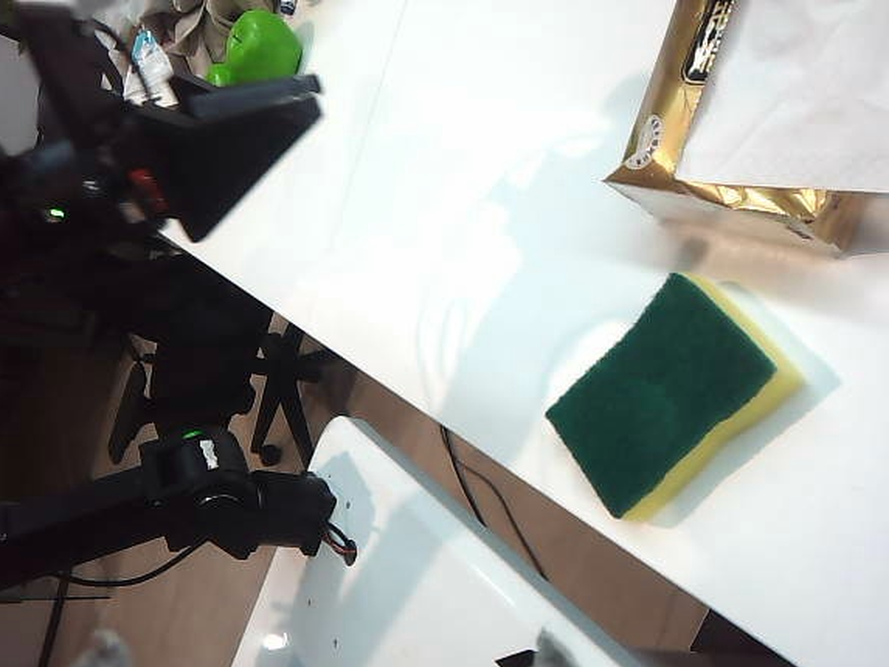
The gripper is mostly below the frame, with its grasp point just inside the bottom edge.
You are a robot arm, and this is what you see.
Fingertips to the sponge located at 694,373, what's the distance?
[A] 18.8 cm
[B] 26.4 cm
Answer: [B]
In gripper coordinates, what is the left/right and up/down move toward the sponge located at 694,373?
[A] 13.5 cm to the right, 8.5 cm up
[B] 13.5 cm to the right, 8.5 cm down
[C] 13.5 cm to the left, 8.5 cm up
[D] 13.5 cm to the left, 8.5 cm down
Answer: [B]
